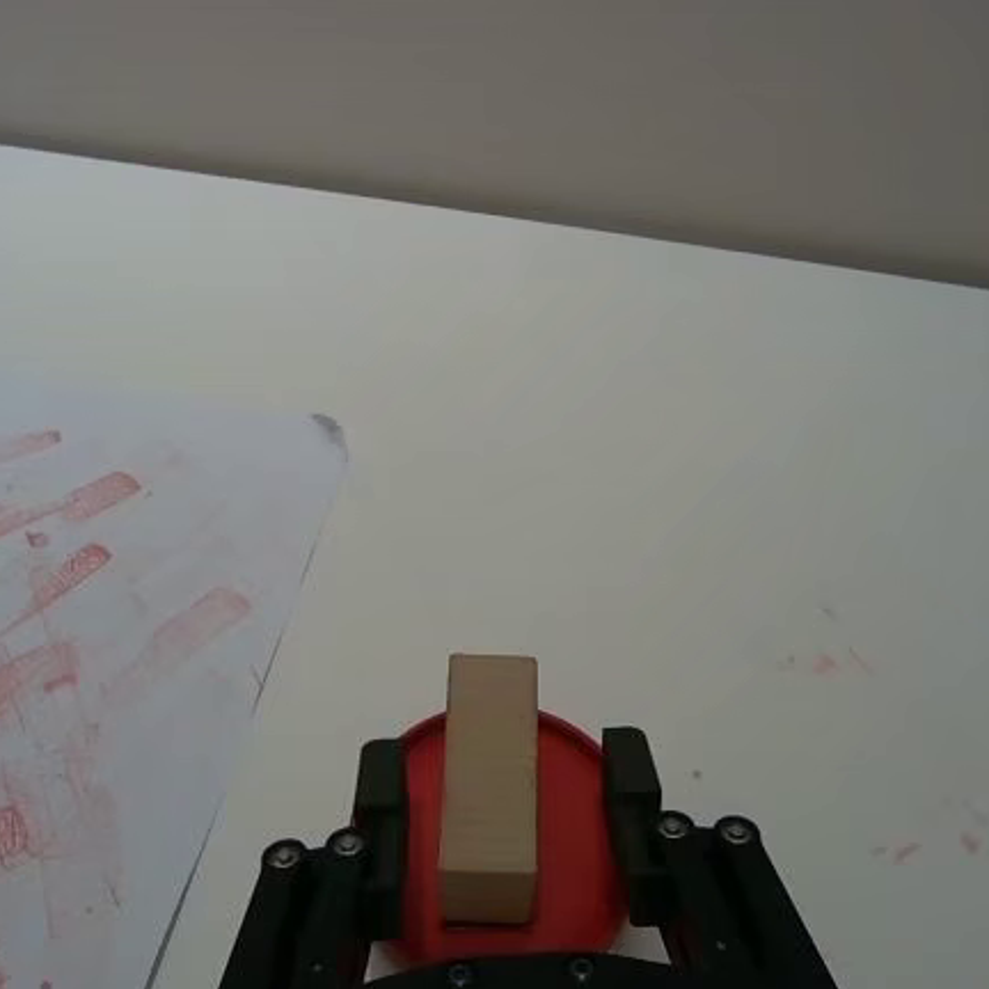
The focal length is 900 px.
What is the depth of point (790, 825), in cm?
20.4
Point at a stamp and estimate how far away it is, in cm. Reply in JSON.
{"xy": [488, 784], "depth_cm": 15.8}
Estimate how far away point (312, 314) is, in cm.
30.6
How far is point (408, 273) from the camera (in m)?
0.325
